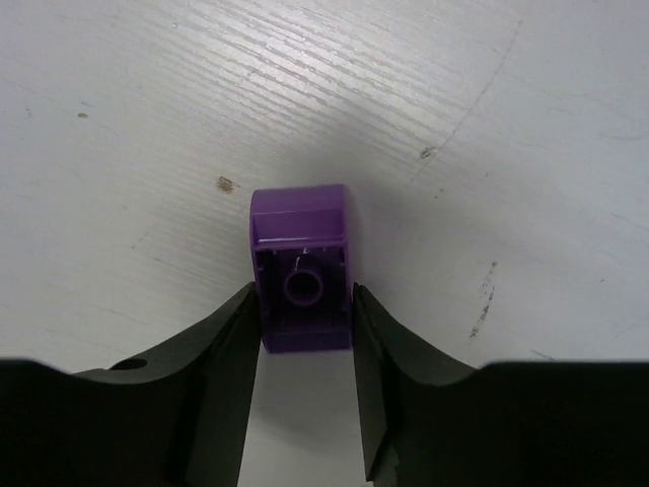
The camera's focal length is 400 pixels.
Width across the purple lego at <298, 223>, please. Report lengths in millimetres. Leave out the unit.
32

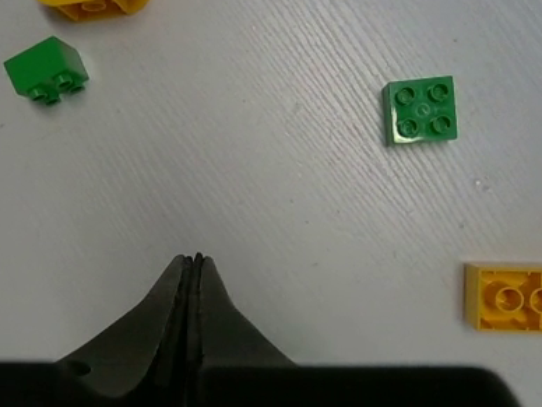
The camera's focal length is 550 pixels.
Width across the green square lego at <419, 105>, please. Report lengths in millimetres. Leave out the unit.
33

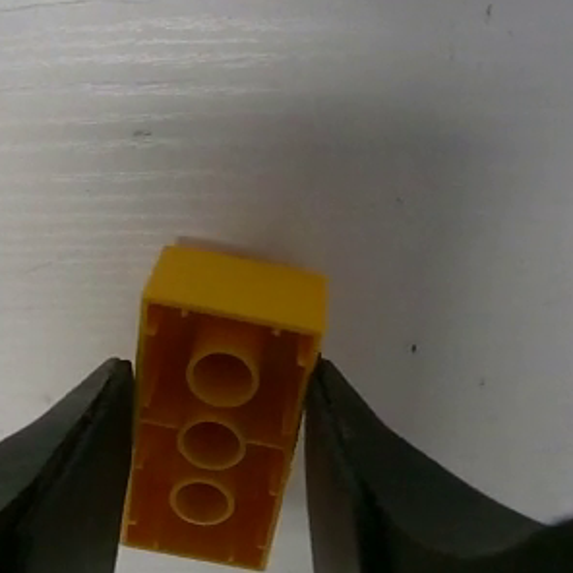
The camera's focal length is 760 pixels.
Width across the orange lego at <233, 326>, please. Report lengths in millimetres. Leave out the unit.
30

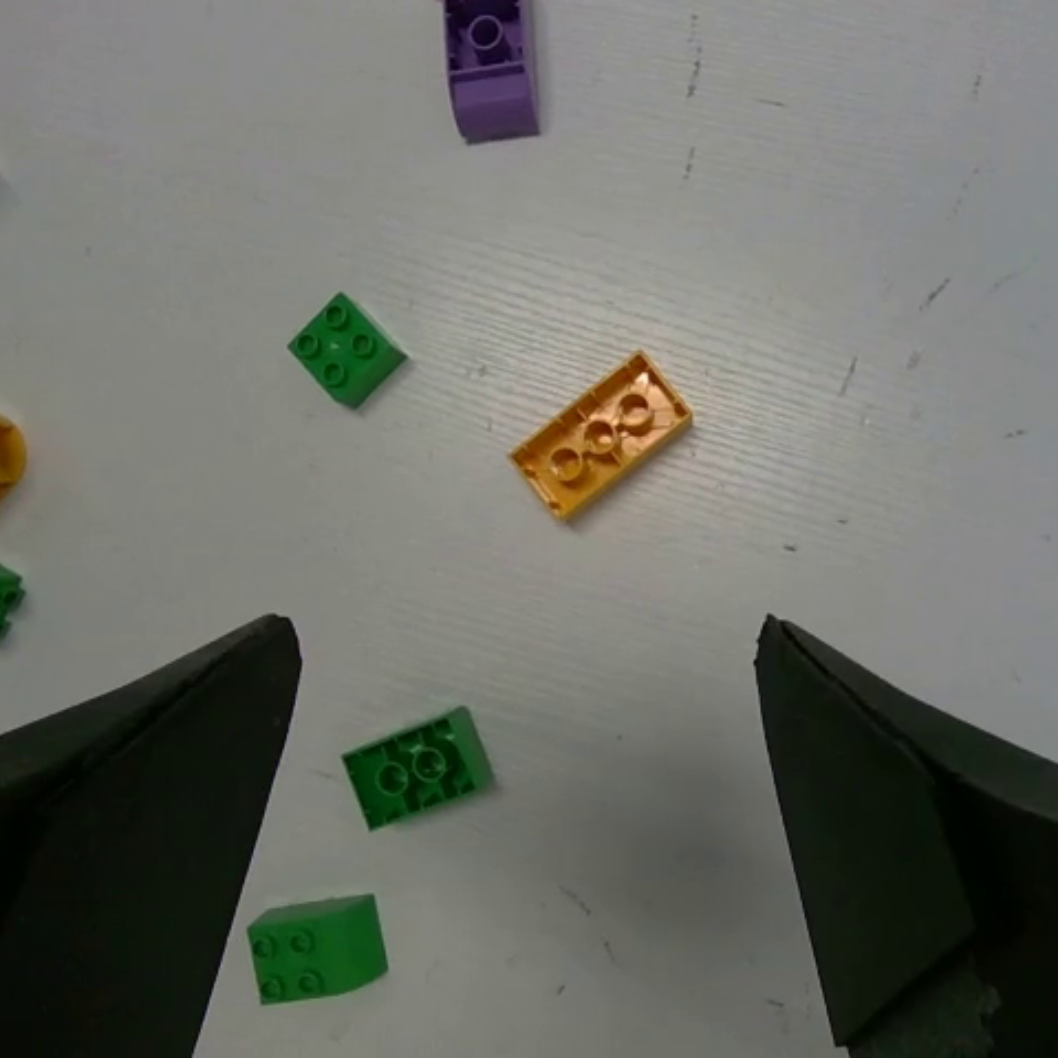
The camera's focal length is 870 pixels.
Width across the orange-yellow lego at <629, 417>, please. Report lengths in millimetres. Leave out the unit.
34

